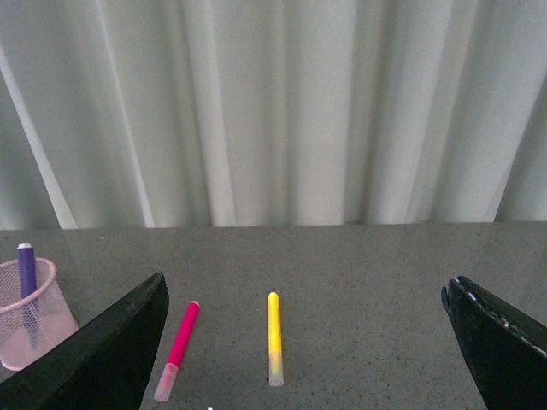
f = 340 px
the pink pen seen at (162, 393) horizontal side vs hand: Left.
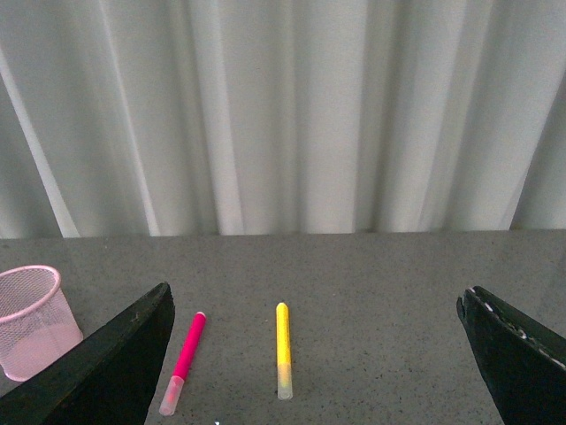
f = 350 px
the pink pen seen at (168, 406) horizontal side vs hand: Left.
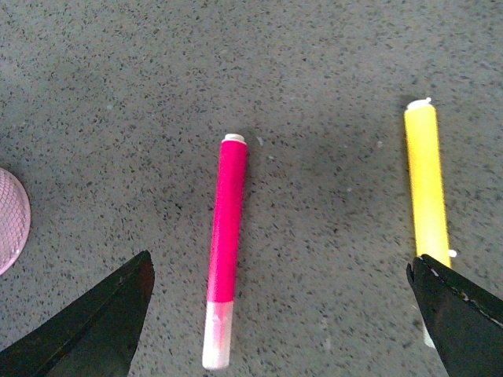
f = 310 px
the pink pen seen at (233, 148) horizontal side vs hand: Left.
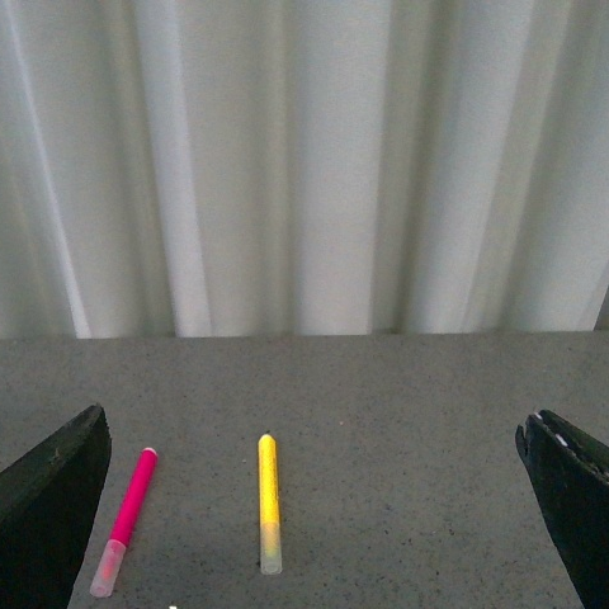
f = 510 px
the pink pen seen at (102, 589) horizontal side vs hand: Left.
